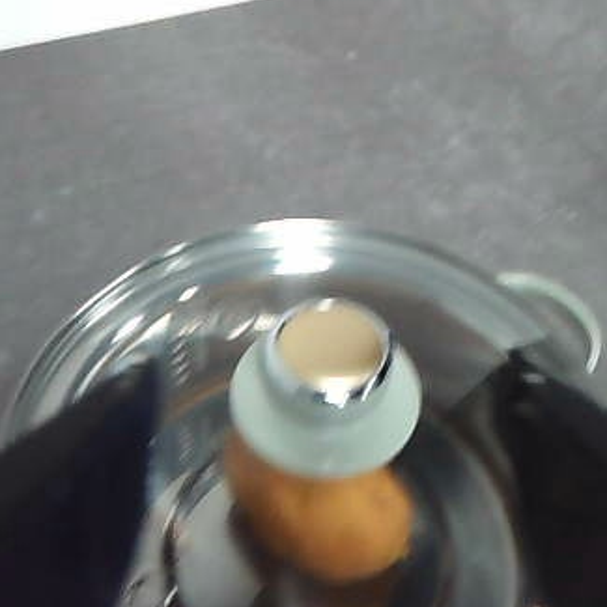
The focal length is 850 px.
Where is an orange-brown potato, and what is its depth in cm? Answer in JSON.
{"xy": [340, 527], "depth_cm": 35.4}
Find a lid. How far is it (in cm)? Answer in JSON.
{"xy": [208, 303], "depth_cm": 39.2}
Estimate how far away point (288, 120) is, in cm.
70.3
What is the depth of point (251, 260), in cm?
40.2
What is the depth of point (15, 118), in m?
0.68
